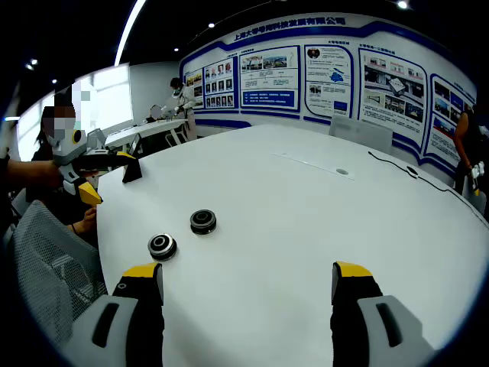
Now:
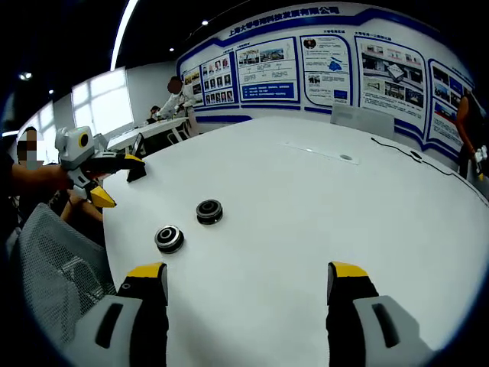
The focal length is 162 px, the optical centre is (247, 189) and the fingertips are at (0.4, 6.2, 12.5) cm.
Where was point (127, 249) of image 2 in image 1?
[120, 253]
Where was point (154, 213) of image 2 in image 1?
[148, 218]
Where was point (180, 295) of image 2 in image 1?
[175, 298]
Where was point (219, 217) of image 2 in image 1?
[213, 228]
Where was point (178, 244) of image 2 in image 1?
[171, 253]
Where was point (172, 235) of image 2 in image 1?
[165, 243]
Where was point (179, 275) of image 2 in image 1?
[173, 281]
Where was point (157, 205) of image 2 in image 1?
[151, 210]
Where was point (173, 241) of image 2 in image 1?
[166, 249]
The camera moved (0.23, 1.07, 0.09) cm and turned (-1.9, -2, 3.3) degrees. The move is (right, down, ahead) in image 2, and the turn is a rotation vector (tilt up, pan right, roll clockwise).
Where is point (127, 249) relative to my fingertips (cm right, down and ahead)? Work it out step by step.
Same point in image 1: (120, 253)
Lens distortion: too large to triangulate
Estimated depth ≈ 19.8 cm
Right of the camera ≈ -19.6 cm
Down from the camera ≈ 9.9 cm
Offset = (right, down, depth) − fingertips = (-19.6, 9.9, 19.8) − (0.4, 6.2, 12.5) = (-20.0, 3.7, 7.3) cm
Is that point where the fingertips would close? no
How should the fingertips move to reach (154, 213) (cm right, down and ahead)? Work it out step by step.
Same point in image 1: (148, 218)
Lens distortion: too large to triangulate
Estimated depth ≈ 27.5 cm
Right of the camera ≈ -18.1 cm
Down from the camera ≈ 4.8 cm
Offset = (right, down, depth) − fingertips = (-18.1, 4.8, 27.5) − (0.4, 6.2, 12.5) = (-18.5, -1.4, 15.0) cm
Is that point where the fingertips would close? no
